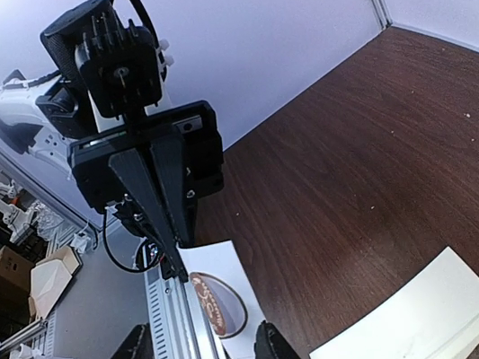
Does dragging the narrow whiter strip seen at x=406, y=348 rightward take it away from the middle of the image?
Yes

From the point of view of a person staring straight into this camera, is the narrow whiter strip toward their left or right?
Left

